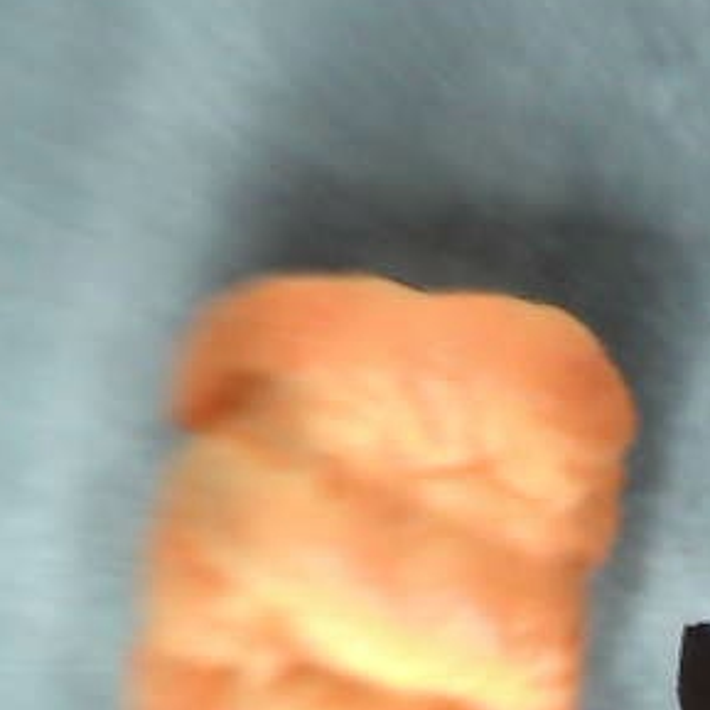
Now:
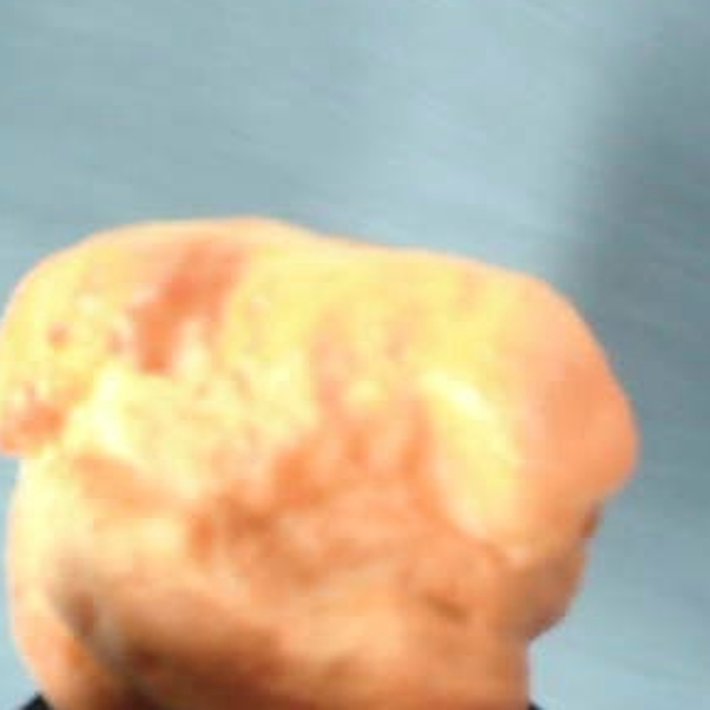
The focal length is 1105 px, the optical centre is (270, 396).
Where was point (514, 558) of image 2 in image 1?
moved
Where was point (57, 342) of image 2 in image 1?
moved
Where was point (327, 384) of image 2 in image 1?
moved
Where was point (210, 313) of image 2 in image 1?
moved
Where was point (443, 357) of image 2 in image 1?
moved
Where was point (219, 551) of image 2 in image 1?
moved
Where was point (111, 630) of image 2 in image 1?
moved
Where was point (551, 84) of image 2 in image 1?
out of view
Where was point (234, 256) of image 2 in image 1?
moved
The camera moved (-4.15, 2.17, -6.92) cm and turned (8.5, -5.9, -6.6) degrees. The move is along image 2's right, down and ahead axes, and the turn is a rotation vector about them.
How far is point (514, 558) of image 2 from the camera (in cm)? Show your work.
In image 1: it moved, so can't triangulate
Depth by eye ≈ 7.9 cm
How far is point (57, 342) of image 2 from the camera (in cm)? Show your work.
In image 1: it moved, so can't triangulate
Depth by eye ≈ 8.3 cm
